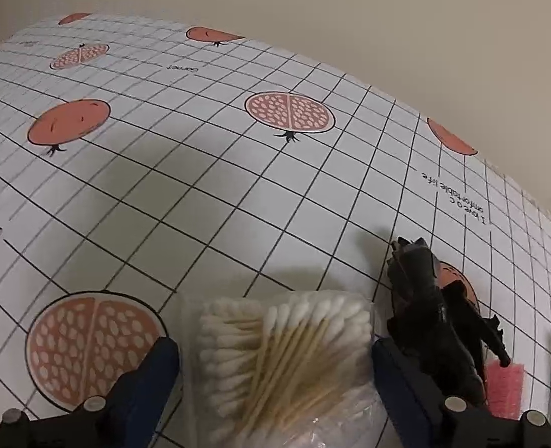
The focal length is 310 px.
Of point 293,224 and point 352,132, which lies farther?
point 352,132

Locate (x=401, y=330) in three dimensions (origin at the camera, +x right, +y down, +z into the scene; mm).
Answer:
(59, 48, 129)

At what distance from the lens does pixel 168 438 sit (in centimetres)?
9.6

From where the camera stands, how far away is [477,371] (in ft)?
0.337

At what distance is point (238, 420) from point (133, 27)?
436 millimetres

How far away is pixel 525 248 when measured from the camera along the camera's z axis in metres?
0.213

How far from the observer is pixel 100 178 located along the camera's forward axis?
0.541ft

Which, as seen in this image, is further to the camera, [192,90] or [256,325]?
[192,90]

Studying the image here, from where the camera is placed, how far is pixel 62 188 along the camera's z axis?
0.155 m

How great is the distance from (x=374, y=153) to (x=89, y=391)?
0.238 metres

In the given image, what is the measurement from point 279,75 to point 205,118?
0.105 m

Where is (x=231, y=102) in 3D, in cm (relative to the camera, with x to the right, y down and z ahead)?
(-3.4, -9.7, 23.1)

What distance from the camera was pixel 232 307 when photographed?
0.382 ft

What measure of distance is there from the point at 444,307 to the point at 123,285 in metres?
0.147

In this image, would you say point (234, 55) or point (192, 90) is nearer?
point (192, 90)

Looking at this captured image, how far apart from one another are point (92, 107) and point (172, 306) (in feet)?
0.601

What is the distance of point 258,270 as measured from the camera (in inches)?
5.89

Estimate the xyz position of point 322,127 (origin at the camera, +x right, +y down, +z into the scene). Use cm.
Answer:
(3.7, -7.5, 23.2)

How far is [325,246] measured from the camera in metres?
0.166

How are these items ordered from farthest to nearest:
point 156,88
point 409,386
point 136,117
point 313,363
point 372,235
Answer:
point 156,88, point 136,117, point 372,235, point 313,363, point 409,386

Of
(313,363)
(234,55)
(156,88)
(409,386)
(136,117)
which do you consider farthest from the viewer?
(234,55)

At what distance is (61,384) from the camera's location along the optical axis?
96mm

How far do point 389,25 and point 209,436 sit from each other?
15.05 inches
